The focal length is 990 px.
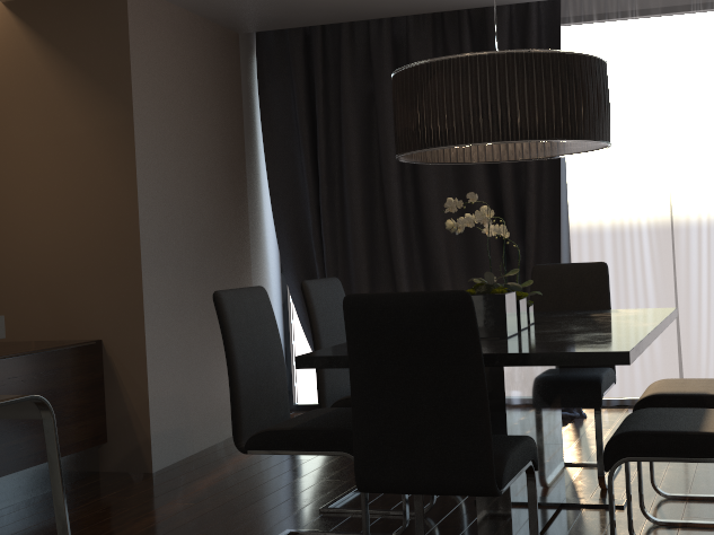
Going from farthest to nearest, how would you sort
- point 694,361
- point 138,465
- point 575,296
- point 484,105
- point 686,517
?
1. point 694,361
2. point 138,465
3. point 575,296
4. point 686,517
5. point 484,105

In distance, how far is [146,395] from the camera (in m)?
5.18

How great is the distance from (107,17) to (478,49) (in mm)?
2307

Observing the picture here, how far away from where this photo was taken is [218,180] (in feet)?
19.8

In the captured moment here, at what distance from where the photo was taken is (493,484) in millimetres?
2646

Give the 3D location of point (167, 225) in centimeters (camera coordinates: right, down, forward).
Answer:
(-101, -23, 543)

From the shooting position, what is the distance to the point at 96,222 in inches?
207

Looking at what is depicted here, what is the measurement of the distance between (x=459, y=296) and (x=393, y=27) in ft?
13.5

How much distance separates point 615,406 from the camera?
244 inches

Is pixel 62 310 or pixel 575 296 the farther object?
pixel 62 310

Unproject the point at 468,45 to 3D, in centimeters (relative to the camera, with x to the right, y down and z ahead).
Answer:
(70, -139, 616)

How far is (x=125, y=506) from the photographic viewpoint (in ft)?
14.8

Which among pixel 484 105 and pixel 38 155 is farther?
pixel 38 155

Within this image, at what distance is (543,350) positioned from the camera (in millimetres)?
2884

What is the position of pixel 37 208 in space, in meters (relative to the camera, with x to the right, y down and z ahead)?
(-1.68, -0.32, 5.40)

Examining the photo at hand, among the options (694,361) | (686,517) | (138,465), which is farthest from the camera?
(694,361)

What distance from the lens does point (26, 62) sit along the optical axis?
212 inches

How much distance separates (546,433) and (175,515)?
1631 mm

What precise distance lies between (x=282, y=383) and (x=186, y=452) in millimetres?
1911

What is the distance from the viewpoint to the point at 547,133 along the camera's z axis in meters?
3.27

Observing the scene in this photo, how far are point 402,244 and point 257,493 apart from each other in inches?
86.2

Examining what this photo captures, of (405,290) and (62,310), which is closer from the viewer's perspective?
(62,310)

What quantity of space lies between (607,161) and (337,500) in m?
3.03
